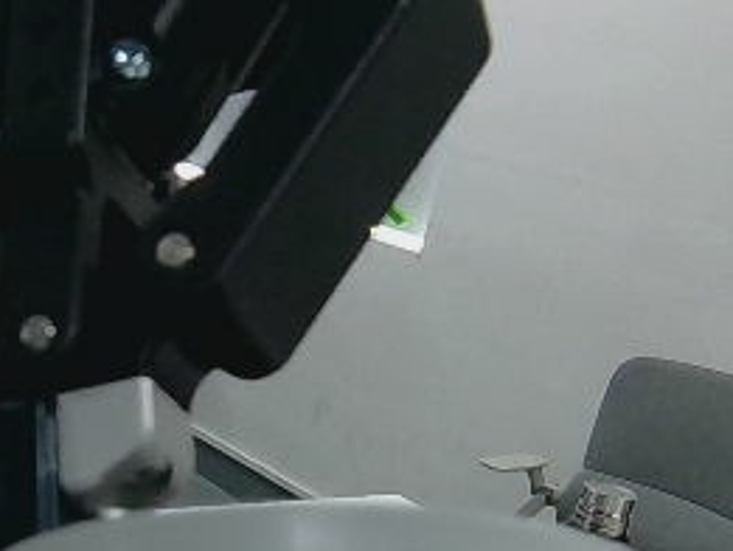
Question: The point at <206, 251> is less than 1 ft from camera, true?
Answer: Yep.

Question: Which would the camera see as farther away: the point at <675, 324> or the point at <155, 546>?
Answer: point at <675, 324>

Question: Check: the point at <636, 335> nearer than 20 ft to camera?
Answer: Yep.

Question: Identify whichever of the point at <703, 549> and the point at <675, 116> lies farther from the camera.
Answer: point at <675, 116>

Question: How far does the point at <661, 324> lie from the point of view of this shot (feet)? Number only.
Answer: 9.7

